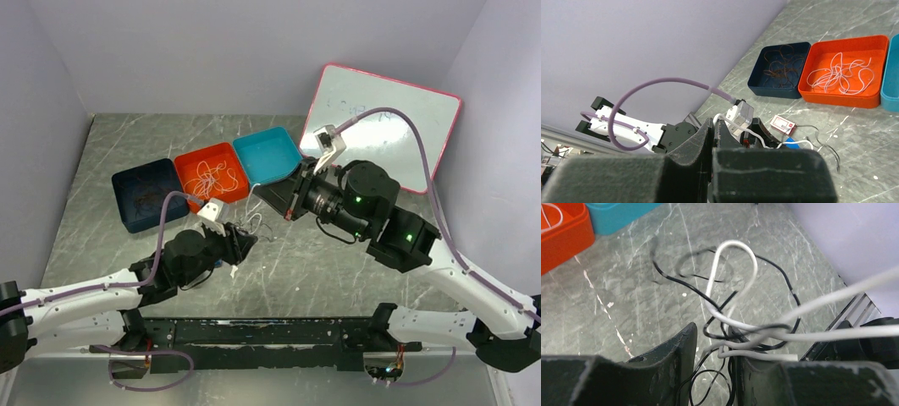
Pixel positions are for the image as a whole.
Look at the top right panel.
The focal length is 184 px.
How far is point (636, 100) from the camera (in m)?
0.701
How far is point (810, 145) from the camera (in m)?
0.485
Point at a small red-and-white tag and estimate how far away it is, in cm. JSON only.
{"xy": [783, 124], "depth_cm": 54.2}
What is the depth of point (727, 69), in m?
0.858
